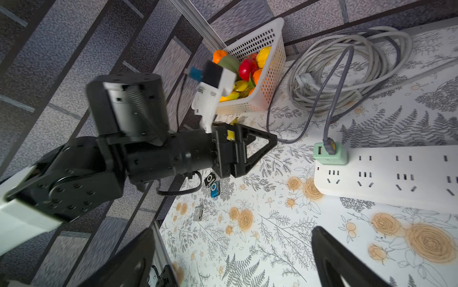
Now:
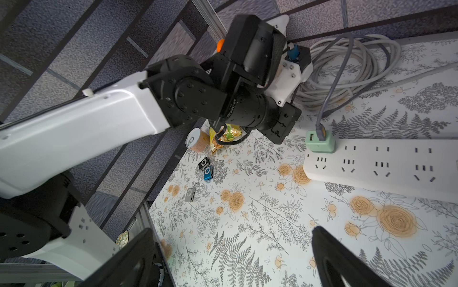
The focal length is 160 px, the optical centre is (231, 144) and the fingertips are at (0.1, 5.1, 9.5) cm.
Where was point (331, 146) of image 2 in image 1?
[342, 158]
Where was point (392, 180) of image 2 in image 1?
[419, 196]
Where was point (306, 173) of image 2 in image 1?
[318, 188]
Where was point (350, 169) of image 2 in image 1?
[368, 183]
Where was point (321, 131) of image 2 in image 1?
[330, 146]
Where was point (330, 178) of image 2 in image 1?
[345, 193]
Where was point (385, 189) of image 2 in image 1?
[412, 205]
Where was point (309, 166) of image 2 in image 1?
[321, 180]
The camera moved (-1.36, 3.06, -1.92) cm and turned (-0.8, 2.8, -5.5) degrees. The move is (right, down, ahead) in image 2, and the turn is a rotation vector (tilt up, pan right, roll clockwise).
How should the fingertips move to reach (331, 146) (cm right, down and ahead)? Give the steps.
In image 1: (342, 158)
Lens distortion: small
Corrected for the turn = (342, 158) rotated by (0.8, -2.8, 5.5) degrees = (329, 165)
Parallax in y = 165 - 146 = 19 px
Pixels from centre = 165 - 144 = 21 px
Depth = (focal length * move down - pixels from centre * move ahead) / parallax = (160 * 3.06 - 21 * (-1.92)) / 19 = (489.6 - (-40.32)) / 19 = 529.92 / 19 = 27.9 cm
Right of the camera ~ 17.4 cm
Down from the camera ~ 0.2 cm
Offset = (right, down, depth) - fingertips = (17.4, 0.2, 27.9) - (0.1, 5.1, 9.5) = (17.3, -4.9, 18.4) cm
Would closing now pinch that exact spot? no
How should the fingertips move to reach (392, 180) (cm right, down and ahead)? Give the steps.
In image 1: (419, 196)
Lens distortion: small
Corrected for the turn = (419, 196) rotated by (0.8, -2.8, 5.5) degrees = (395, 207)
Parallax in y = 207 - 180 = 27 px
Pixels from centre = 207 - 144 = 63 px
Depth = (focal length * move down - pixels from centre * move ahead) / parallax = (160 * 3.06 - 63 * (-1.92)) / 27 = (489.6 - (-120.96)) / 27 = 610.56 / 27 = 22.6 cm
Right of the camera ~ 22.7 cm
Down from the camera ~ 4.8 cm
Offset = (right, down, depth) - fingertips = (22.7, 4.8, 22.6) - (0.1, 5.1, 9.5) = (22.6, -0.3, 13.1) cm
Would closing now pinch that exact spot? no
